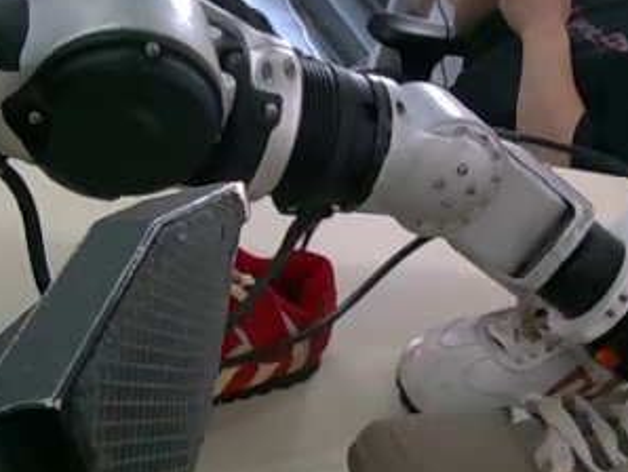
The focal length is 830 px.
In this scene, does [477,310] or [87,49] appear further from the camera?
[477,310]

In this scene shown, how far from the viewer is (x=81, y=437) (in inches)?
2.68

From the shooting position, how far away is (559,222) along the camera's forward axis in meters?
0.36

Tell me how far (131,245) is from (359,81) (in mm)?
261

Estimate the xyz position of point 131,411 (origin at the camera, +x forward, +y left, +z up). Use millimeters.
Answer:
(76, 15, -15)

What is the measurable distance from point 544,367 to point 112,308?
1.232 feet

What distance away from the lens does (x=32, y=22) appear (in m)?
0.28

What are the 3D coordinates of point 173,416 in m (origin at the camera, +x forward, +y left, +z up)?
(0.086, 0.013, -0.017)

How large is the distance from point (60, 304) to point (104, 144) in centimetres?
21.4

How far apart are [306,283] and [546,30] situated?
663 millimetres

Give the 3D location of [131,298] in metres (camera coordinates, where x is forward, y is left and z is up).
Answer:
(0.076, 0.016, -0.005)

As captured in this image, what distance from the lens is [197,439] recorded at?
94 mm

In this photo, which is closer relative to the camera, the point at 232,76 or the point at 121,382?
the point at 121,382

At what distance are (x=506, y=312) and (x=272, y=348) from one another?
13.1cm

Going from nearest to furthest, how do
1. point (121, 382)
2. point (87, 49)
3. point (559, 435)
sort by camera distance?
point (121, 382) → point (87, 49) → point (559, 435)

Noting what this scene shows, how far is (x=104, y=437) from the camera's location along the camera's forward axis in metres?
0.07

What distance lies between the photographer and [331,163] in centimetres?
32.4

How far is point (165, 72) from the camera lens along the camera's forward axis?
267 mm

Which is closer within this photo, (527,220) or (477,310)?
(527,220)

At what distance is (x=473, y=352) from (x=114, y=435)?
1.272 feet

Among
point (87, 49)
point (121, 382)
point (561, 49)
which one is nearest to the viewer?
point (121, 382)

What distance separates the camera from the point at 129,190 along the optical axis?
0.30 meters

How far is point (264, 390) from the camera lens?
1.496 ft
